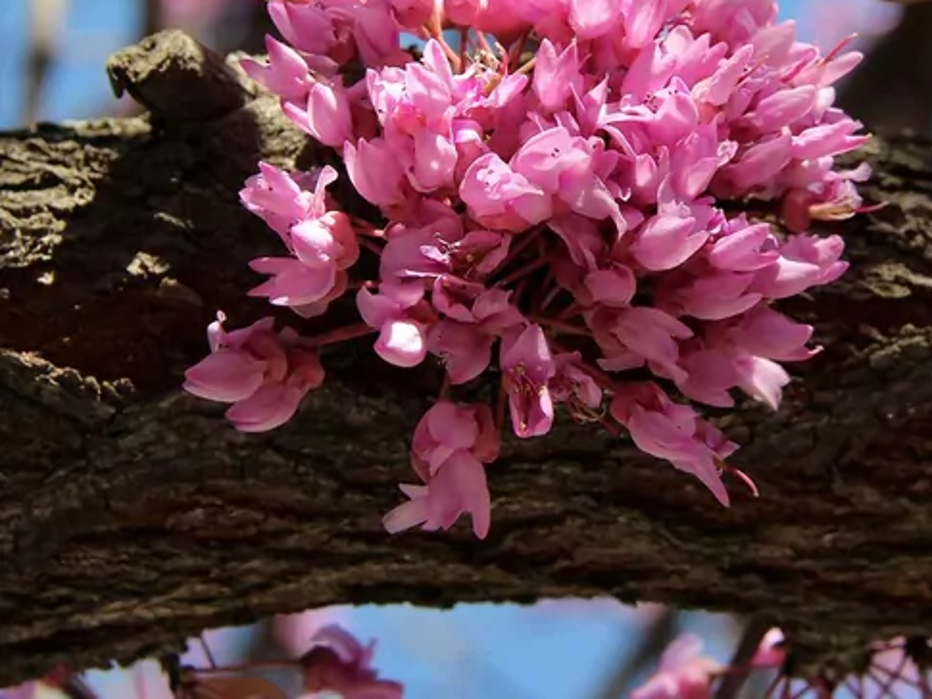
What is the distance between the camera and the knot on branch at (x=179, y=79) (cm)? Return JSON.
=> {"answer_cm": 32}
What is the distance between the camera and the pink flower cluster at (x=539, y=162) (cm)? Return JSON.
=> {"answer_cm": 29}
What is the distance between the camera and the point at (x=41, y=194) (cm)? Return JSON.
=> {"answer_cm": 32}
